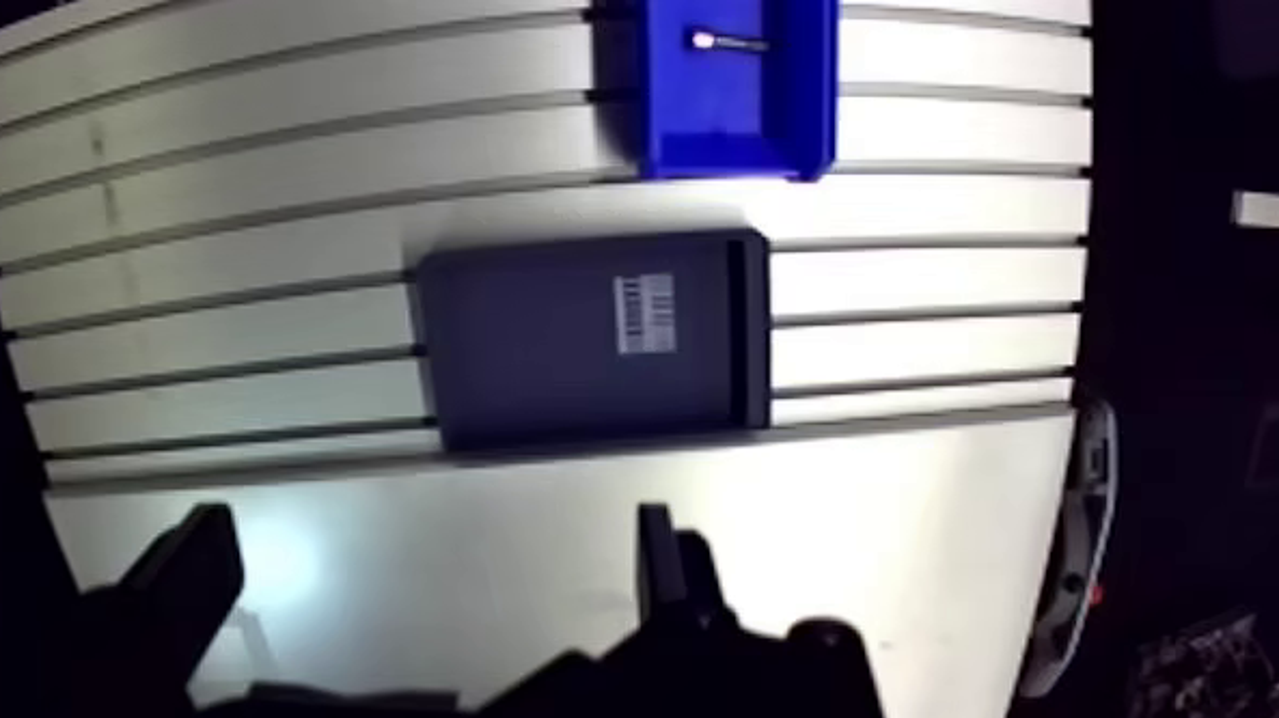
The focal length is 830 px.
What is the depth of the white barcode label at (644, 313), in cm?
52.1
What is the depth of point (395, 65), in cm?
45.3
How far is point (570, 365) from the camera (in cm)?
52.5
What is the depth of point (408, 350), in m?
0.531
